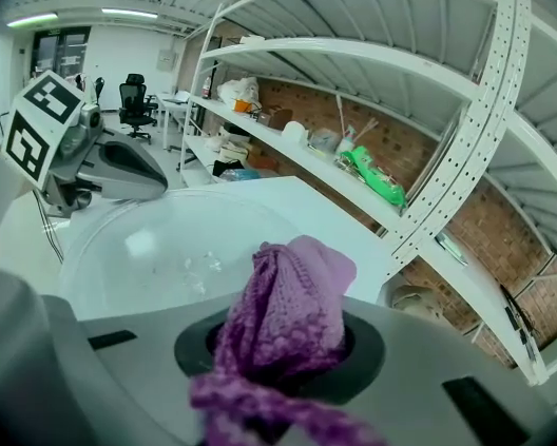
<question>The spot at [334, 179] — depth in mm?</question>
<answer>I'd estimate 484 mm.</answer>
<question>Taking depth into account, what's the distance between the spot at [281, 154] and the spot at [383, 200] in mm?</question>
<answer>Approximately 1209 mm.</answer>
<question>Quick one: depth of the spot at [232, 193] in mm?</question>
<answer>Looks like 256 mm.</answer>
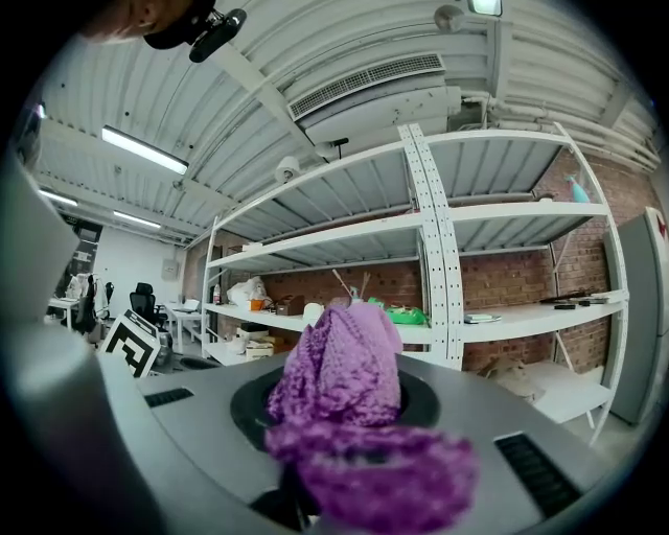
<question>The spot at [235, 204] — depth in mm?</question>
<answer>I'd estimate 2573 mm.</answer>
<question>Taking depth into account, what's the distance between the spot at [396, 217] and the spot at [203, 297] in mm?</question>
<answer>Approximately 1844 mm.</answer>
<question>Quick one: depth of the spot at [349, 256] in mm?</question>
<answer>Looks like 1176 mm.</answer>
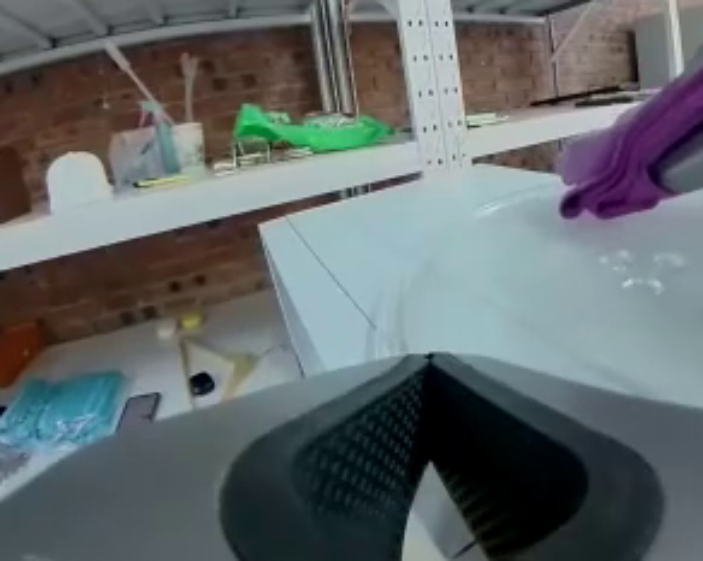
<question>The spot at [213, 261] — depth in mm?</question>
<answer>I'd estimate 1190 mm.</answer>
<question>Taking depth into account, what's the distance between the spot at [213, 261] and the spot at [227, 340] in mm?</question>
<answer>Approximately 339 mm.</answer>
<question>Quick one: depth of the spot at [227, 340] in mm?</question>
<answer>Looks like 959 mm.</answer>
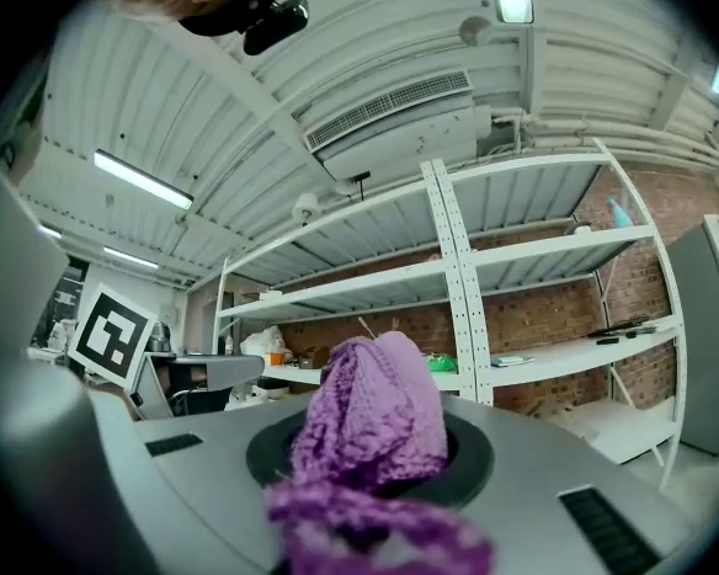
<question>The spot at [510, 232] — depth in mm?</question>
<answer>I'd estimate 1086 mm.</answer>
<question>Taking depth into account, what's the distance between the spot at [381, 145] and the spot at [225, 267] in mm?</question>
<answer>Approximately 1791 mm.</answer>
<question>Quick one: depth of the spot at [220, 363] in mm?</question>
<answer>Looks like 155 mm.</answer>
